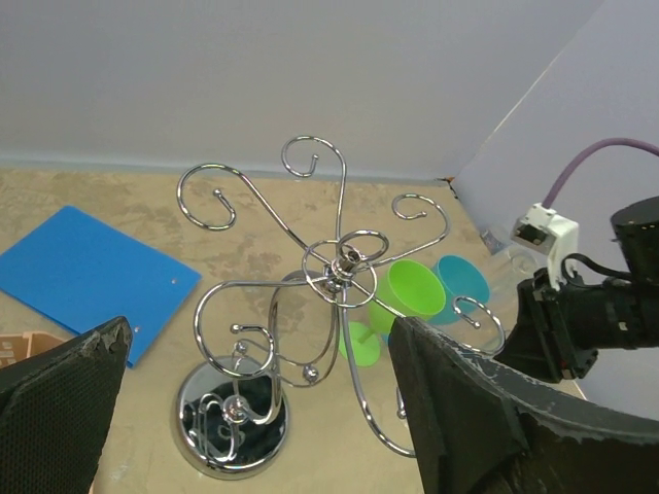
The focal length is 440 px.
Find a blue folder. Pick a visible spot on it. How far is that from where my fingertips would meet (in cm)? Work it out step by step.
Where the fingertips would meet: at (269, 326), depth ≈ 14.8 cm
Blue folder: at (78, 270), depth ≈ 58.3 cm
Ahead = object depth − fingertip depth = 58.3 − 14.8 = 43.5 cm
Right of the fingertips ≈ -27.5 cm
Down from the fingertips ≈ 0.0 cm
Total distance = √(ahead² + right² + down²) = √(43.5² + (-27.5)² + 0.0²) = 51.5 cm
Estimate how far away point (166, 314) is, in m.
0.579
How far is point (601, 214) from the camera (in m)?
0.807
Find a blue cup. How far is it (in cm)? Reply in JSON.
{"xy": [463, 280], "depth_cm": 64.0}
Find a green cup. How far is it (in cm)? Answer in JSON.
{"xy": [412, 293], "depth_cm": 57.5}
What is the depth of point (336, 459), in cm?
56.3
